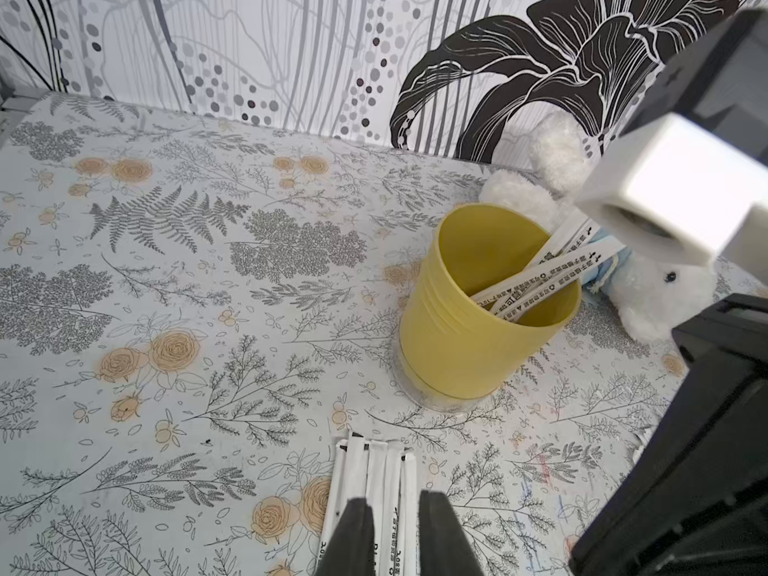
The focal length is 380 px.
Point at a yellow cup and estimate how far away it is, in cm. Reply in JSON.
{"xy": [461, 350], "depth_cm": 27.6}
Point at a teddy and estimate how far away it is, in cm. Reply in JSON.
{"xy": [659, 294], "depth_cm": 44.7}
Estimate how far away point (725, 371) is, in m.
0.114
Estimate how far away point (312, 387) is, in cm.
35.0
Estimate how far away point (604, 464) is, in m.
0.378
